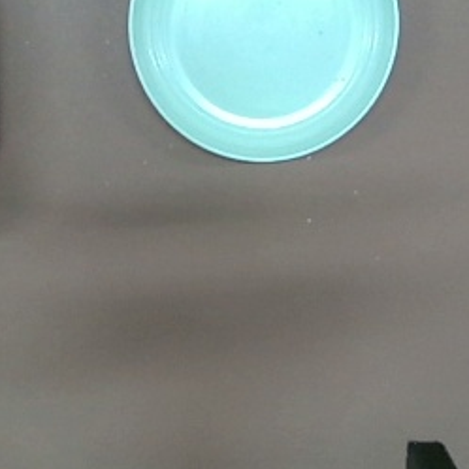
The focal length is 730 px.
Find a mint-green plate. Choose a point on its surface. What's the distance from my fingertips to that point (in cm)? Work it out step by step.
Where the fingertips would meet: at (193, 457), depth ≈ 16.4 cm
Mint-green plate: at (264, 21), depth ≈ 55.6 cm
Forward = object depth − fingertip depth = 55.6 − 16.4 = 39.2 cm
Right of the fingertips ≈ 2.9 cm
Down from the fingertips ≈ -18.4 cm
Total distance = √(forward² + right² + down²) = √(39.2² + 2.9² + (-18.4)²) = 43.4 cm
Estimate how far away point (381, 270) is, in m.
0.610
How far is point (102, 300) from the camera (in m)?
0.606
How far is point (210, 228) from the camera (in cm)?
59.6
